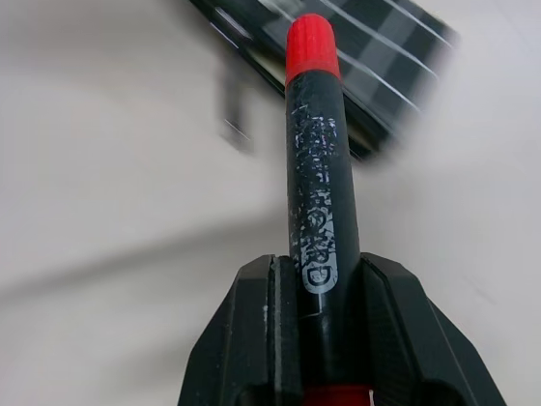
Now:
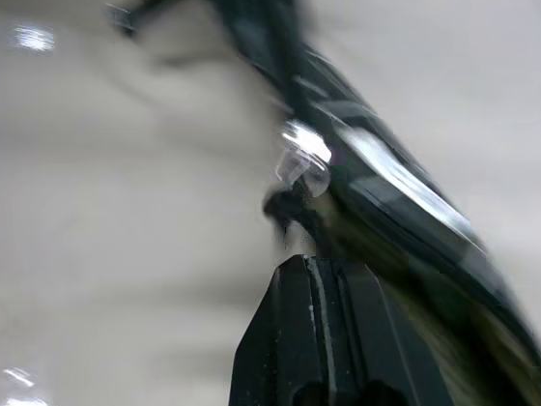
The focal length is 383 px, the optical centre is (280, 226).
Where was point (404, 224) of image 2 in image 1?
moved
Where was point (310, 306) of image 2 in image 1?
on the gripper
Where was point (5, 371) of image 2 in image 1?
out of view
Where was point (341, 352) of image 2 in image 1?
on the gripper
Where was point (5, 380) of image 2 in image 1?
out of view
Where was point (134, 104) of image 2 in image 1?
out of view
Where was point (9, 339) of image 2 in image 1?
out of view
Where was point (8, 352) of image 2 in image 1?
out of view
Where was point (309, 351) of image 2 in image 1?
on the gripper
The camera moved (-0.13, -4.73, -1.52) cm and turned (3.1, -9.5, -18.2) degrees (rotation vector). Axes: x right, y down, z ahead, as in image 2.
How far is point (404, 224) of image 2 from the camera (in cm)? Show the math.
In image 1: it moved, so can't triangulate
Depth ≈ 11.1 cm
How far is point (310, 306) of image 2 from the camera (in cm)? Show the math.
In image 1: it moves with the camera, so can't triangulate
Depth ≈ 6.9 cm
